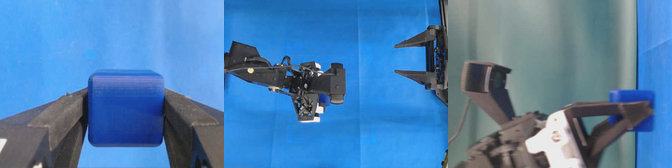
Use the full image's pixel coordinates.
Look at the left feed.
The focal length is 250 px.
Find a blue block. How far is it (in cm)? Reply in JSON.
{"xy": [125, 108], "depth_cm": 12.8}
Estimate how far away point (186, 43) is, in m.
0.275
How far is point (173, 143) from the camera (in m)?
0.129
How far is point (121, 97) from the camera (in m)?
0.127
